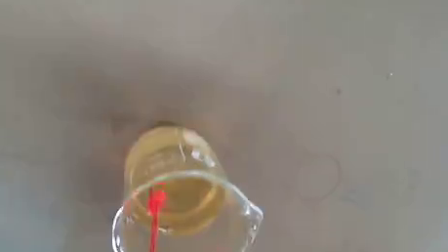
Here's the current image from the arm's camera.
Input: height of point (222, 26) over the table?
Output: 0.0 centimetres
